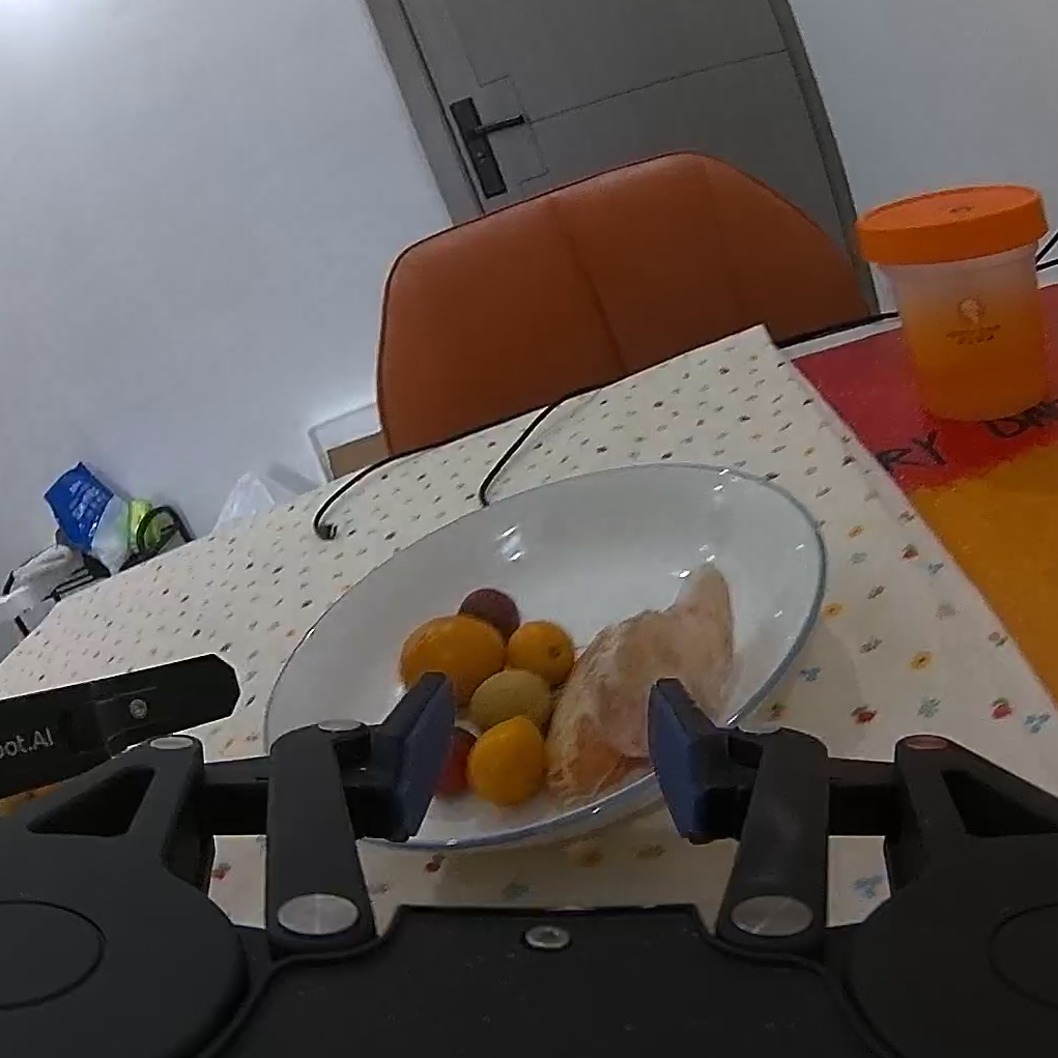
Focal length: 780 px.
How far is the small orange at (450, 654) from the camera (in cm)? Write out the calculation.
True size ≈ 3.4 cm
Edges: (408, 638), (496, 672)
Size in the image = √((496 − 408)² + (672 − 638)²) = 94 px
Distance from the camera = focal length × true size ÷ size in the image = 780 × 3.4 ÷ 94 = 28.2 cm
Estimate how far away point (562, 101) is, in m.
1.504
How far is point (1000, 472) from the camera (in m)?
0.300
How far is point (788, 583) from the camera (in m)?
0.237
